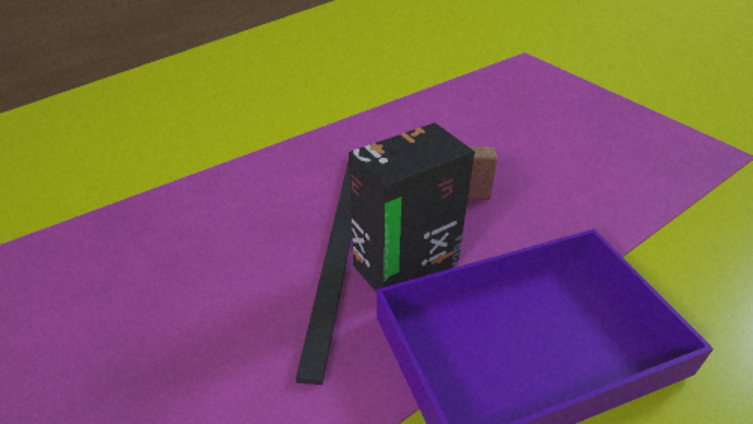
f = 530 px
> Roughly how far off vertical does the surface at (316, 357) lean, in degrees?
89
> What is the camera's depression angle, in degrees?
40
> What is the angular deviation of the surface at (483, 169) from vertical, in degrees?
0
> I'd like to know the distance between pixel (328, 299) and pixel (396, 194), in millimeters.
70
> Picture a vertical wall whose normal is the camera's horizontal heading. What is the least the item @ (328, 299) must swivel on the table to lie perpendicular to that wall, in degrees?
6
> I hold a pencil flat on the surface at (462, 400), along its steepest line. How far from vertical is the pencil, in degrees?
90
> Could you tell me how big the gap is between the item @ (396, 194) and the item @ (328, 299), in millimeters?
4
